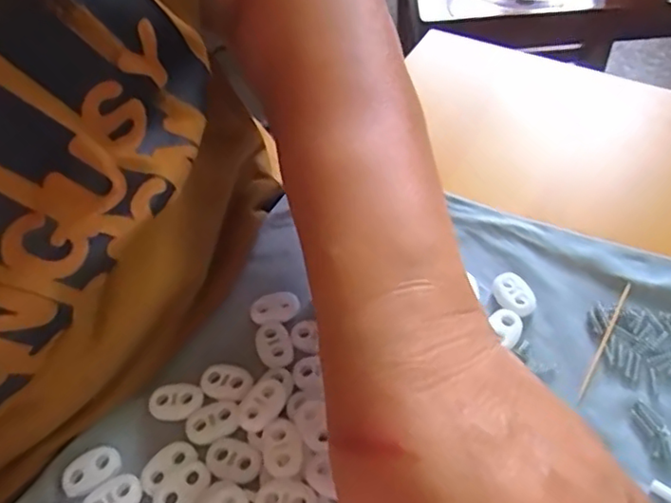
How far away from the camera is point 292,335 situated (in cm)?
26.6

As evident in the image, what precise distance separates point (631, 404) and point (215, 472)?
16.5cm

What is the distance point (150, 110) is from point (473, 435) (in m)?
0.161

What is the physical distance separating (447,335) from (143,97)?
0.453ft

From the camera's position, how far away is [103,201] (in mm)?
215

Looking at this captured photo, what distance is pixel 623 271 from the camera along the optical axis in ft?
0.888

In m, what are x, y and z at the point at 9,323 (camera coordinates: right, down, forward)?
(-0.100, 0.022, 0.191)

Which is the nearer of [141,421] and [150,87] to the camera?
[150,87]

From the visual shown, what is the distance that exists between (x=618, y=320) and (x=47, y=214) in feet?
0.752

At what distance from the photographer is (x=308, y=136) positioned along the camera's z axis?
0.225m

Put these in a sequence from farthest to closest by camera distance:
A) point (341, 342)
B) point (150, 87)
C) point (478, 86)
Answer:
point (478, 86) > point (150, 87) > point (341, 342)

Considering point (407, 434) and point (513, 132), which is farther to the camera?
point (513, 132)

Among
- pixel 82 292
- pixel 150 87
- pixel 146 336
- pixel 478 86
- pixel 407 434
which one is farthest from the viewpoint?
pixel 478 86

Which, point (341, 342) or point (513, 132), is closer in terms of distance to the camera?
point (341, 342)

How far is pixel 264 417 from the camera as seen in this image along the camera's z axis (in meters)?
0.239

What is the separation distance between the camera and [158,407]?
252 millimetres

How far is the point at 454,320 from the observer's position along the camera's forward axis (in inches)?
7.17

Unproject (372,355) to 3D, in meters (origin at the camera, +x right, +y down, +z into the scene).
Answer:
(0.011, 0.030, 0.172)

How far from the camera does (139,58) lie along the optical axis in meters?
0.211

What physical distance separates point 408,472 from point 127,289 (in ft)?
0.438

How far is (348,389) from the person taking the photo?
0.173 m

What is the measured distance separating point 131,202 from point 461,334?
120mm

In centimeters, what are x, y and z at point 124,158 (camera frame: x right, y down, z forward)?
(-7.5, -3.3, 21.9)
